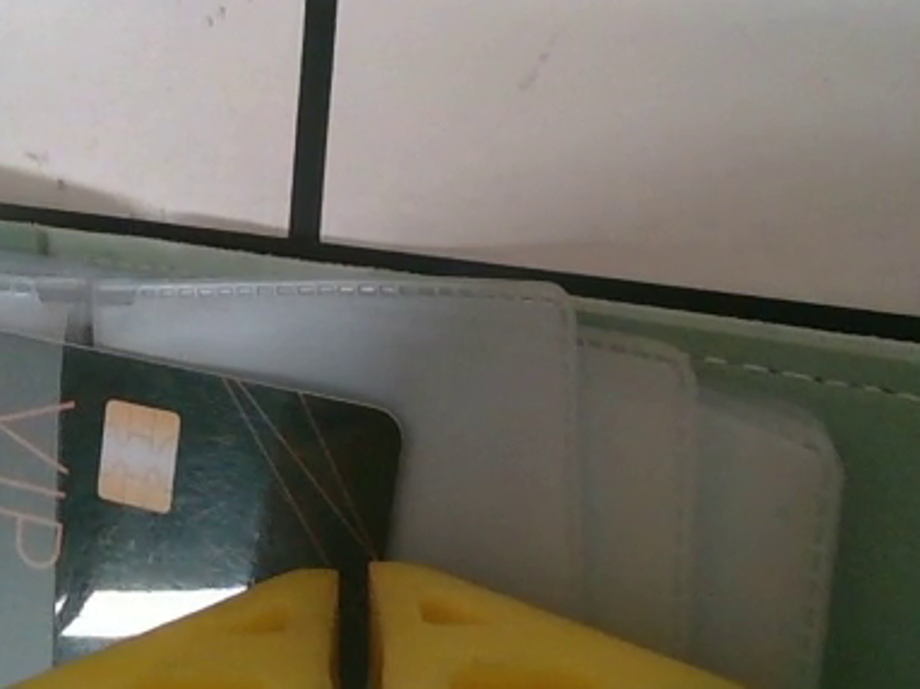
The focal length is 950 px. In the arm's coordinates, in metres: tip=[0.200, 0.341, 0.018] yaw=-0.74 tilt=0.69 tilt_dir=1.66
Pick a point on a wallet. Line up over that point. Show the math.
Wallet: at (810, 514)
Going straight down, the gripper lands at: (387, 595)
Offset right in the image ≈ 0.041 m
Offset up in the image ≈ 0.014 m
Image right, in the arm's axes = (cos(yaw), sin(yaw)) = (cos(-0.74), sin(-0.74)) = (0.738, -0.674)
Image up, in the arm's axes = (-sin(yaw), cos(yaw)) = (0.674, 0.738)
Move = offset right * image right + offset up * image up = 0.041 * (0.738, -0.674) + 0.014 * (0.674, 0.738) = (0.040, -0.017) m
Goal = tip + move = (0.200, 0.341) + (0.040, -0.017) = (0.240, 0.324) m
Length of the move = sqrt(0.040^2 + (-0.017)^2) = 0.043 m
Lined up before moving (within 0.02 m)? 0.043 >= 0.02, so no
